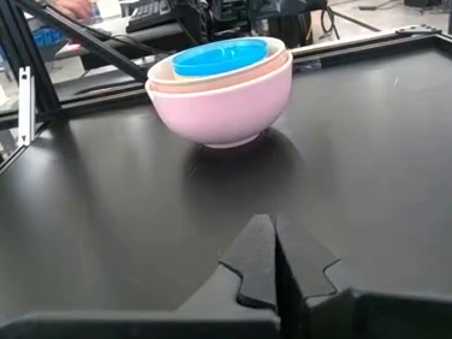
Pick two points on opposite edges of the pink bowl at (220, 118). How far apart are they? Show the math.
True size ≈ 15.2 cm
Edge pixels: (163, 119), (289, 94)
Apparent size = √((289 − 163)² + (119 − 94)²) = 128 px
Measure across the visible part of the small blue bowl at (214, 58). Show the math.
True size ≈ 12.2 cm
Edge pixels: (173, 67), (267, 48)
Apparent size = √((267 − 173)² + (67 − 48)²) = 96 px
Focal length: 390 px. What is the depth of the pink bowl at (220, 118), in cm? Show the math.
Depth = focal length × true size / apparent size = 390 × 15.2 / 128 = 46.3 cm
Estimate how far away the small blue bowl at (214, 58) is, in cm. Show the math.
Depth = focal length × true size / apparent size = 390 × 12.2 / 96 = 49.6 cm
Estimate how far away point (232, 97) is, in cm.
41.3
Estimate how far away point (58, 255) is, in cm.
35.9
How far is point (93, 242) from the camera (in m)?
0.37
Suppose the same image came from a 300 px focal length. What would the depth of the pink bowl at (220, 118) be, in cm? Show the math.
Depth = focal length × true size / apparent size = 300 × 15.2 / 128 = 35.6 cm
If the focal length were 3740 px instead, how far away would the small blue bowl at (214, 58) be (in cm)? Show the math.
Depth = focal length × true size / apparent size = 3740 × 12.2 / 96 = 475.3 cm
